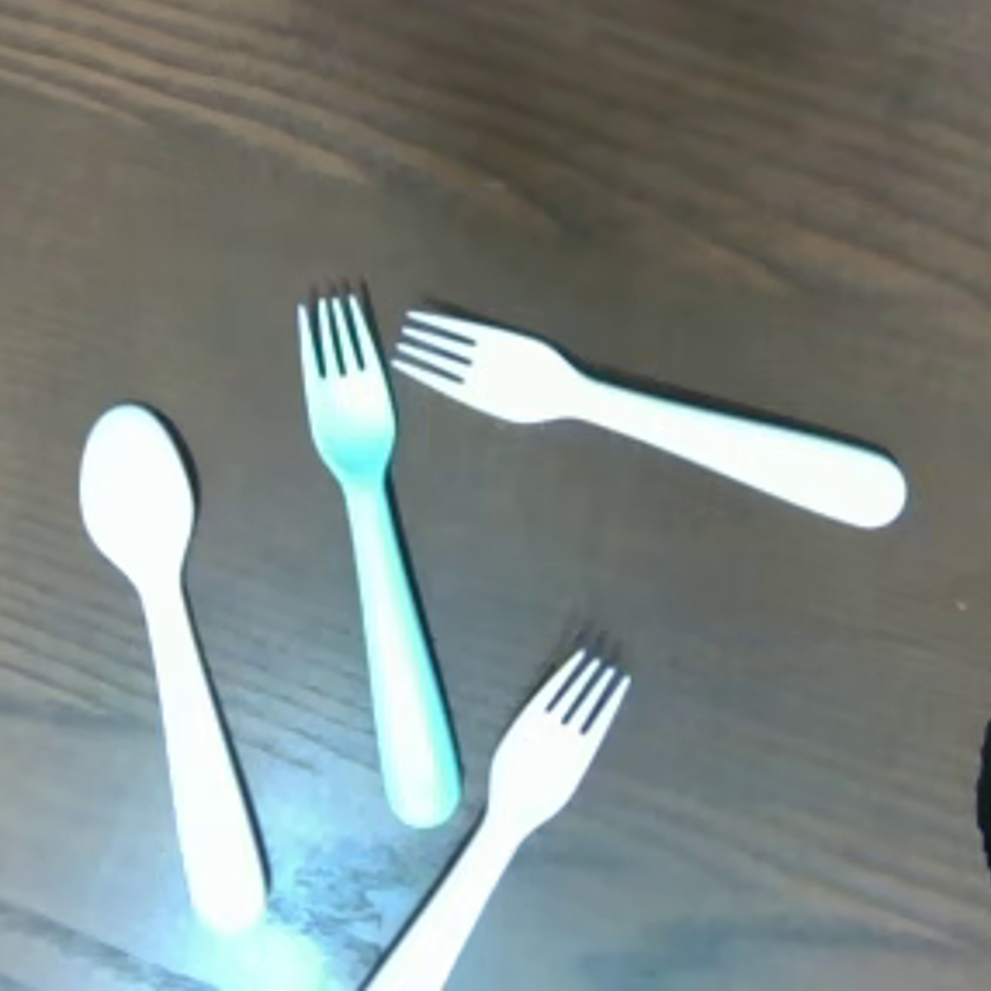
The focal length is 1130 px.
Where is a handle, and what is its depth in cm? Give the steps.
Pixel: (421, 767)
Edges: (379, 481), (428, 824)
Size in pixels = √((428 − 379)² + (824 − 481)²) = 346 px
Actual size ≈ 10.3 cm
Distance from the camera = focal length × actual size / size in pixels = 1130 × 10.3 / 346 = 33.6 cm
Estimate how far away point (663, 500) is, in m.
0.35
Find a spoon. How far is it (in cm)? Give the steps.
Pixel: (136, 490)
Edges: (119, 406), (218, 930)
Size in pixels = √((218 − 119)² + (930 − 406)²) = 533 px
Actual size ≈ 16.1 cm
Distance from the camera = focal length × actual size / size in pixels = 1130 × 16.1 / 533 = 34.1 cm
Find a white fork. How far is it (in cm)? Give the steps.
Pixel: (497, 369)
Edges: (402, 340), (903, 505)
Size in pixels = √((903 − 402)² + (505 − 340)²) = 527 px
Actual size ≈ 16.2 cm
Distance from the camera = focal length × actual size / size in pixels = 1130 × 16.2 / 527 = 34.7 cm
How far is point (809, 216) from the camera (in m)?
0.36
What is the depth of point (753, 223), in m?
0.36
